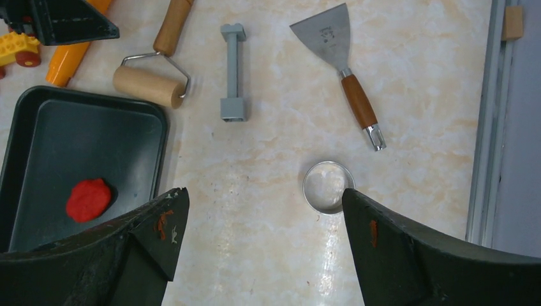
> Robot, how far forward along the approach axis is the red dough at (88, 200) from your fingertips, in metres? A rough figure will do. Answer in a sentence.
Projected onto the approach axis, the distance from the fingertips to the red dough at (88, 200) comes to 0.13 m.
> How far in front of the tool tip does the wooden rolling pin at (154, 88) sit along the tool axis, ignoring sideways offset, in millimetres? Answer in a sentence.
The axial distance from the jaws to the wooden rolling pin at (154, 88) is 239 mm.
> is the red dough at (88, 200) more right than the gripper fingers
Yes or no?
No.
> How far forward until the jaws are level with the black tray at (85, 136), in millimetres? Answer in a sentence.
Along the gripper's pointing direction, the black tray at (85, 136) lies ahead of the fingertips by 219 mm.
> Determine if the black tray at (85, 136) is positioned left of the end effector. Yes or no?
Yes.
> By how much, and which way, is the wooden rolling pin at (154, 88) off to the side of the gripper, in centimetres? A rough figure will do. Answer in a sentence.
To line the gripper up with the wooden rolling pin at (154, 88), it needs to move 16 cm to the left.
